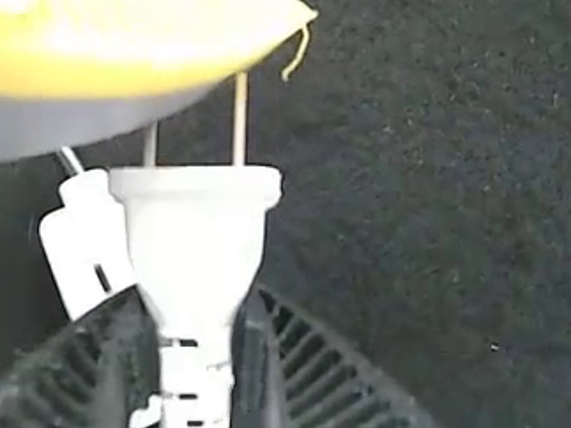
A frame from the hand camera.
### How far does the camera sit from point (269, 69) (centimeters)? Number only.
21.1

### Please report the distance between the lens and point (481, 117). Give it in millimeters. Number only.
220

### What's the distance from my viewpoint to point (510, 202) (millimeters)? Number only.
215

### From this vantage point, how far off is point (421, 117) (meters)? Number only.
0.216

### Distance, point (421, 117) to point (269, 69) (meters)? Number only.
0.043

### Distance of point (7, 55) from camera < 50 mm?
No.

